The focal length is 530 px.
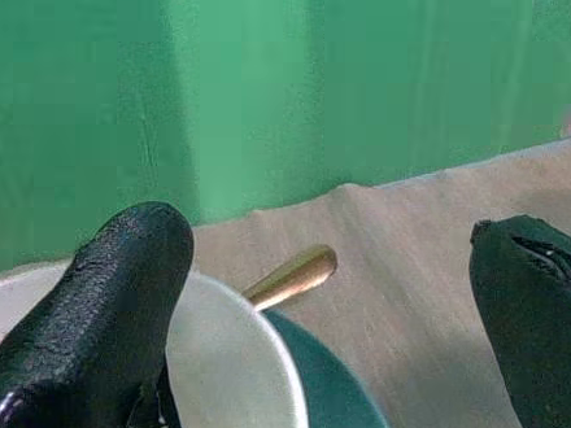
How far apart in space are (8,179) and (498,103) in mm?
335

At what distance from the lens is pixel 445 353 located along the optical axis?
257 millimetres

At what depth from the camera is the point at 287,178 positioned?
1.174ft

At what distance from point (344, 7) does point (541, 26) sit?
16.0cm

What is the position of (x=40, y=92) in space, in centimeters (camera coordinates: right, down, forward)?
(-12.8, -6.4, 27.4)

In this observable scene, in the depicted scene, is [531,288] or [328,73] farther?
[328,73]

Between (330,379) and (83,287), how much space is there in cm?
15.0

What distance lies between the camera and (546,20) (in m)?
0.368

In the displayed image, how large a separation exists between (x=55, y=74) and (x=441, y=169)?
10.86 inches

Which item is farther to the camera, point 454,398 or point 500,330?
point 454,398

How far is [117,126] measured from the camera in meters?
0.298

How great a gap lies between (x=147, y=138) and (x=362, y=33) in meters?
0.145

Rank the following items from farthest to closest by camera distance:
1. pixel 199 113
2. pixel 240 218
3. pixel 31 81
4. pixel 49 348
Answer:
pixel 240 218
pixel 199 113
pixel 31 81
pixel 49 348

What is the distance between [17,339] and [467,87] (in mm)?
365

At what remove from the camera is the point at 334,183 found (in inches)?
14.78

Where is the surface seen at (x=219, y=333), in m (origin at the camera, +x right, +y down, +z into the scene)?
(-0.023, 0.041, 0.187)

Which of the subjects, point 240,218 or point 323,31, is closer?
point 323,31

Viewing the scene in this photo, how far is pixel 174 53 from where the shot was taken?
288 mm

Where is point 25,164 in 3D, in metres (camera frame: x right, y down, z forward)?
(-0.143, -0.028, 0.291)

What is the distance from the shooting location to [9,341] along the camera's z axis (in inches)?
2.54

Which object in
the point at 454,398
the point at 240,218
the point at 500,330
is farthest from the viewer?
the point at 240,218

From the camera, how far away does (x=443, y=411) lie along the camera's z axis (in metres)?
0.231

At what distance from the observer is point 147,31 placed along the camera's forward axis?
0.278 meters
